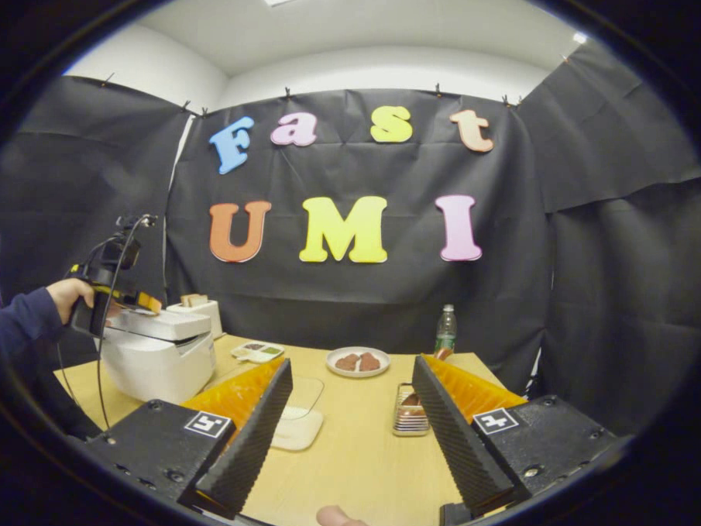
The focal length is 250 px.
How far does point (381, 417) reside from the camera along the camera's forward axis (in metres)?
0.42

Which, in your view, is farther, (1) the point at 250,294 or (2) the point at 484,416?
(1) the point at 250,294

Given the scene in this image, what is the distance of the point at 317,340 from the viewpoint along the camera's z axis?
95.7 centimetres

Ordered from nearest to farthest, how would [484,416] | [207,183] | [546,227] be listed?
1. [484,416]
2. [546,227]
3. [207,183]

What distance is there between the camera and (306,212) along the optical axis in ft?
3.34

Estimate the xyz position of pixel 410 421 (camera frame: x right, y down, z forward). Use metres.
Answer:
(0.106, 0.312, 0.339)

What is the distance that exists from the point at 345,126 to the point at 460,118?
23.81 inches

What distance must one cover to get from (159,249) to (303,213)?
0.72 m

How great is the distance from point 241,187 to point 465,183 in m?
1.00

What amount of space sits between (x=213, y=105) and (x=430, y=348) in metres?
1.83

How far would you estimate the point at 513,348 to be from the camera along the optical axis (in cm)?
83.8

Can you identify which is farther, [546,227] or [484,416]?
[546,227]

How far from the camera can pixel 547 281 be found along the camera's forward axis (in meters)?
0.81

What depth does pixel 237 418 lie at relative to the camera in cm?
7.4

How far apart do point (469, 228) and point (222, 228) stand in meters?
1.04

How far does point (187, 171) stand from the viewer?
94.2 cm

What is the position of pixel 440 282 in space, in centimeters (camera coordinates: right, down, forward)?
(35.0, 8.5, 91.7)

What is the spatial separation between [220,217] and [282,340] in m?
0.67

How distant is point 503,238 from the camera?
34.70 inches

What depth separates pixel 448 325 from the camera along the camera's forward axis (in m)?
0.67

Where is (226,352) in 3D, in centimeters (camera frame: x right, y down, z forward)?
(-42.4, 34.6, 72.2)

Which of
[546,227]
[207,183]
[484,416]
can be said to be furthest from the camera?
[207,183]

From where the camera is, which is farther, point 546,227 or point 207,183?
point 207,183
